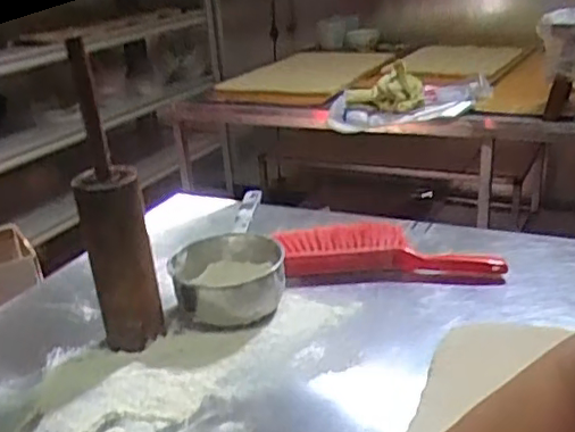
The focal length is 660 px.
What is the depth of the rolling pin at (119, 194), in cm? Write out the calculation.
Edges: (73, 38), (141, 349)
True size ≈ 40.9 cm
Size in the image = √((141 − 73)² + (349 − 38)²) = 318 px
Distance from the camera = focal length × true size ÷ size in the image = 660 × 40.9 ÷ 318 = 84.9 cm
